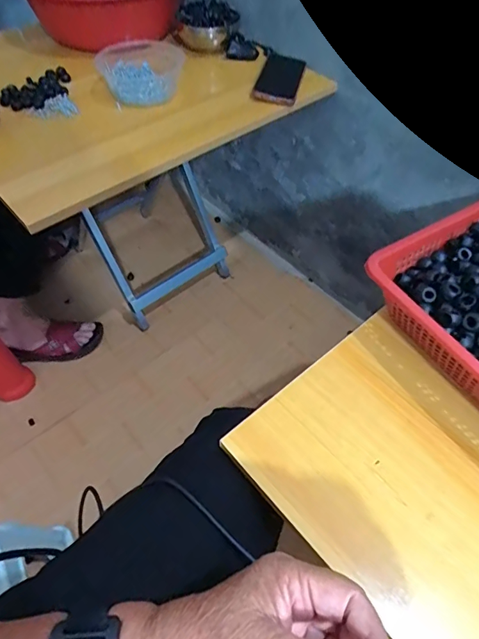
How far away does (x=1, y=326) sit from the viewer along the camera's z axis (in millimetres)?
876

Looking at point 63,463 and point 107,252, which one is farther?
point 107,252

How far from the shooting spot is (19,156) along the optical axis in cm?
59.1

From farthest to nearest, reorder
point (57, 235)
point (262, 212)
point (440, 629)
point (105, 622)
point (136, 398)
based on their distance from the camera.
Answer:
point (262, 212) > point (57, 235) > point (136, 398) > point (440, 629) > point (105, 622)

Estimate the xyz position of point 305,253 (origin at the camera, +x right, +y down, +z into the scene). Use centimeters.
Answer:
(17.5, -17.6, 115.1)

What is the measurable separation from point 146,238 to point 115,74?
0.528 metres

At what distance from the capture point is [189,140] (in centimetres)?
69.6

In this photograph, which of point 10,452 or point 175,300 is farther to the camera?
point 175,300

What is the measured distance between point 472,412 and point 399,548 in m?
0.146

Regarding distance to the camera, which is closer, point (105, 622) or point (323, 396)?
point (105, 622)

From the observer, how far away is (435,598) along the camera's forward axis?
31.5cm

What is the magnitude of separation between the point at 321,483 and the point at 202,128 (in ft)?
1.931

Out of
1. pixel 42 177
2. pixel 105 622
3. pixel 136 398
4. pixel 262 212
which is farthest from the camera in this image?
pixel 262 212

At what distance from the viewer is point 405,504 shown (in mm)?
352

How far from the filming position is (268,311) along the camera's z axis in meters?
1.127

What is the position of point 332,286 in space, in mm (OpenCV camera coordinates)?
(239, -85, 1105)

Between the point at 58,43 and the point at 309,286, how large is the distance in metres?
0.807

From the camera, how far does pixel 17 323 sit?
0.893 metres

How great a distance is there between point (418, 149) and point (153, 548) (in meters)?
0.730

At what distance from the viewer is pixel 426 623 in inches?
12.04

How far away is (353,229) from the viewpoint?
3.159 ft

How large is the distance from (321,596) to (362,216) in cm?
79.8

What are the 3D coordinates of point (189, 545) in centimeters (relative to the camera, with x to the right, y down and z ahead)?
(-4.2, 19.0, 36.5)
